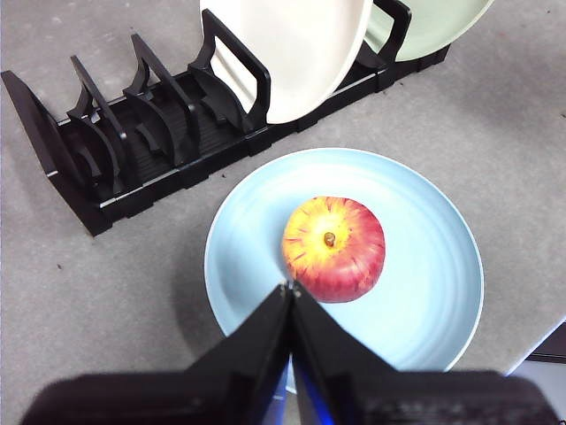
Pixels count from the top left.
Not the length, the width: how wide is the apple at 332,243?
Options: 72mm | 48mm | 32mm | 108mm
72mm
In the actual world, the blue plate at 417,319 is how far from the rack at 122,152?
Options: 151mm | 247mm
247mm
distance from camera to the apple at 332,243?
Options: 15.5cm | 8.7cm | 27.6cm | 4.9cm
27.6cm
